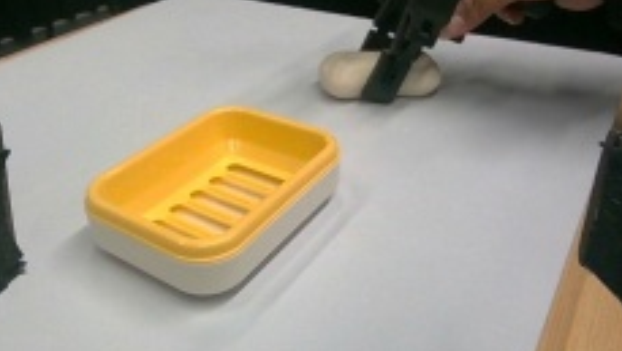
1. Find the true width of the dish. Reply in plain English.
I'd put it at 13.6 centimeters.
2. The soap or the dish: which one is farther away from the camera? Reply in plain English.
The soap is the more distant one.
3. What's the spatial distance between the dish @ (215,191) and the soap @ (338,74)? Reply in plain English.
About 16.5 centimeters apart.
